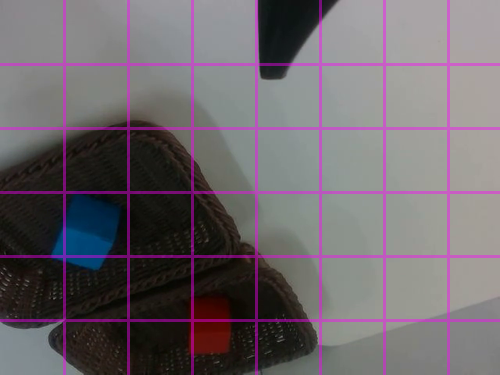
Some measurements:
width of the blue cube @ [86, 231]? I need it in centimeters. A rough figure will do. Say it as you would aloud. Five centimetres.
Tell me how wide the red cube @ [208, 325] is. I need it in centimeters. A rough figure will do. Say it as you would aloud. Five centimetres.
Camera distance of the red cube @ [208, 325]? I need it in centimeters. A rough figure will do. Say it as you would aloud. Fifty-eight centimetres.
